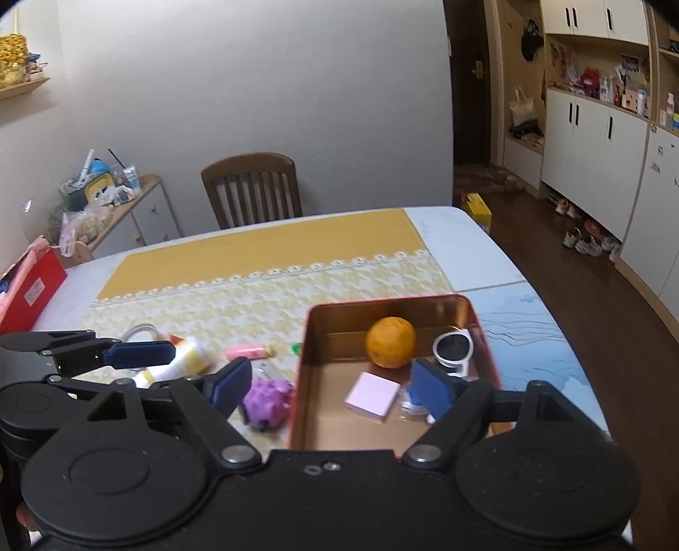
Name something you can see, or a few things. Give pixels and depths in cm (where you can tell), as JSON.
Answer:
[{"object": "yellow-white bottle", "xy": [178, 363]}, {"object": "wooden chair", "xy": [253, 189], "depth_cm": 123.2}, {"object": "purple toy", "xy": [267, 401], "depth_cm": 28.6}, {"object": "pink tube", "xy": [246, 352]}, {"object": "red tin tray", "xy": [302, 382], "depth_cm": 29.4}, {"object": "red box", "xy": [30, 284]}]

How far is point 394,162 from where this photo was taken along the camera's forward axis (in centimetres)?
124.5

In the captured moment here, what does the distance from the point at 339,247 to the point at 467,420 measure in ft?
1.63

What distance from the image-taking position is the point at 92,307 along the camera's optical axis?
527 mm

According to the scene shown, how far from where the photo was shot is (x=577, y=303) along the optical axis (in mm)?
1288

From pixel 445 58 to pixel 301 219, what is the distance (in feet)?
3.25

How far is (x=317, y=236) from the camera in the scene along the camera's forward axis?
59.2cm

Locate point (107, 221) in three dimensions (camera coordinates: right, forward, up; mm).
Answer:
(-763, 852, 230)

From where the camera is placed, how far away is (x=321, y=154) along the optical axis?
47.52 inches

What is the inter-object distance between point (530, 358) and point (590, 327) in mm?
1313

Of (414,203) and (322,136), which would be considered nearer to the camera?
(322,136)

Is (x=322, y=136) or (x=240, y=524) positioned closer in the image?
(x=240, y=524)

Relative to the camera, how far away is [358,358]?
0.36m

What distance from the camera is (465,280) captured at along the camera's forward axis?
44.7 centimetres

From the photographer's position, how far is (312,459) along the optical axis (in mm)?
56

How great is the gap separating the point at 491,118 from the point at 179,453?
334.8cm

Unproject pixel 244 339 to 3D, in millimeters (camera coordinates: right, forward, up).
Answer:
(-121, 413, -68)

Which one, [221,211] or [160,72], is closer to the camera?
[160,72]
